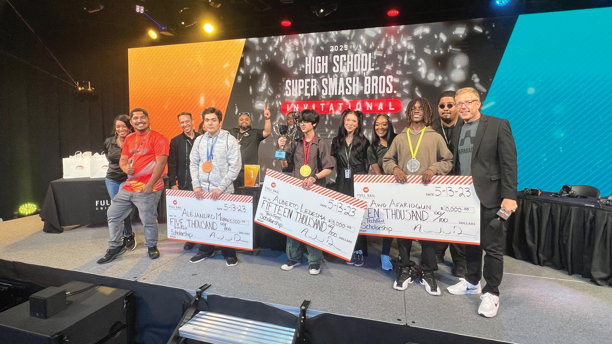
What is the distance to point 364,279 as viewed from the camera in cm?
259

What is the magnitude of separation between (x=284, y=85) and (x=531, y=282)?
14.4 ft

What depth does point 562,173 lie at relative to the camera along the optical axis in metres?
4.29

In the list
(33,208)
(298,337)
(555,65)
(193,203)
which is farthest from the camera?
(33,208)

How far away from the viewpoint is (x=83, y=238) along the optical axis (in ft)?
12.2

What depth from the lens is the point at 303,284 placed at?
244 centimetres

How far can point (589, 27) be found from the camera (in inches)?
161

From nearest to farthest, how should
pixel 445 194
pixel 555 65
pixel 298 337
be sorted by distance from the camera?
pixel 298 337
pixel 445 194
pixel 555 65

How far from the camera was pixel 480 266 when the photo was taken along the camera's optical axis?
2.26 m

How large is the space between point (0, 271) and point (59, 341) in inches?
78.0

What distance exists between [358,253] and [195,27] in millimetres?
4910

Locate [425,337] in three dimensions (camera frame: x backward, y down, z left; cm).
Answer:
(-174, 100, -72)

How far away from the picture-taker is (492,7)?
4.30 metres

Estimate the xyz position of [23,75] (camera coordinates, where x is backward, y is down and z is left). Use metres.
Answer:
(-4.90, -1.65, 4.79)

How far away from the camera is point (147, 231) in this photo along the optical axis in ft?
9.87

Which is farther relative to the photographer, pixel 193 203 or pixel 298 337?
pixel 193 203

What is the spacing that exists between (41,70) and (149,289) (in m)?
5.30

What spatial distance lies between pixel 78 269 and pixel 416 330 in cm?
290

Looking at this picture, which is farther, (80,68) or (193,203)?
(80,68)

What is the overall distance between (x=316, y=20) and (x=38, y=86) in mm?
5044

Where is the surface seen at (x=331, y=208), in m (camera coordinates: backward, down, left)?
(-2.53, 0.32, -0.22)

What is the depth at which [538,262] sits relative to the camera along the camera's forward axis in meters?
3.04
